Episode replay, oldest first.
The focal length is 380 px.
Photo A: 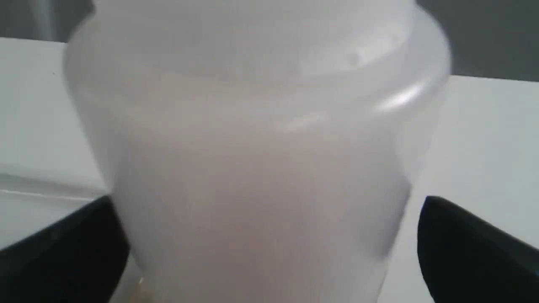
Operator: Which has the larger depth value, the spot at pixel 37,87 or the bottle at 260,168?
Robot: spot at pixel 37,87
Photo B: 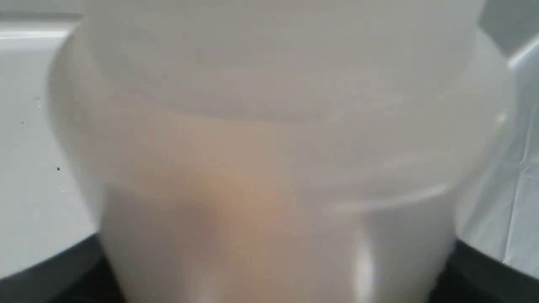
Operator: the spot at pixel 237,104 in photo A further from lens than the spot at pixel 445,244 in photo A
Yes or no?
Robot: Yes.
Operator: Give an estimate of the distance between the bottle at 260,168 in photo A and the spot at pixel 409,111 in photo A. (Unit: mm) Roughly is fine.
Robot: 141
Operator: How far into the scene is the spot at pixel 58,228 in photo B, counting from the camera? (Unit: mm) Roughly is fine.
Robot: 273
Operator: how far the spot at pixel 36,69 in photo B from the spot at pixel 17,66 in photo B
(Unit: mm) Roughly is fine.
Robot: 13
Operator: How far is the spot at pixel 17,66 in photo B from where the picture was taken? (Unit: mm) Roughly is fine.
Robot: 234
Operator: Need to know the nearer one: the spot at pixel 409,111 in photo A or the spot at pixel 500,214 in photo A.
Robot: spot at pixel 500,214 in photo A
